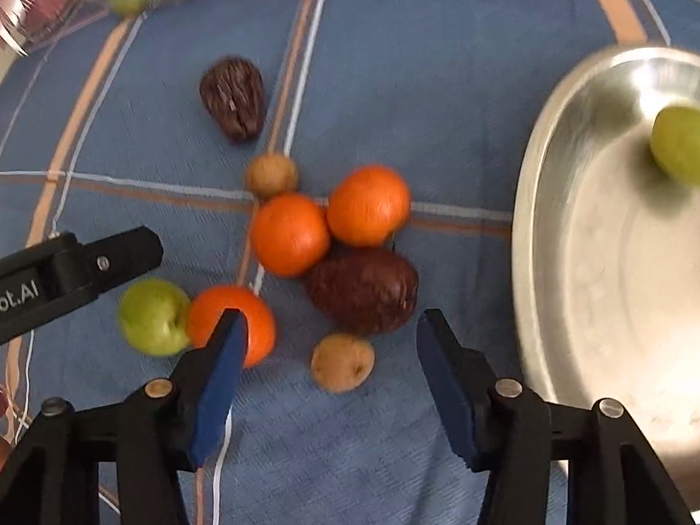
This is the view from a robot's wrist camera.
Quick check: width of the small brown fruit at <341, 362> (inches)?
I'd say 1.0 in.
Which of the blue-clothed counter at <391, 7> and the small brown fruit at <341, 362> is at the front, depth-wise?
The small brown fruit is closer.
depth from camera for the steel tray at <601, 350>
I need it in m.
About 0.120 m from the camera.
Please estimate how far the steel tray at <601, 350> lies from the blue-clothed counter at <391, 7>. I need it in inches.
Roughly 8.8 in in a straight line.
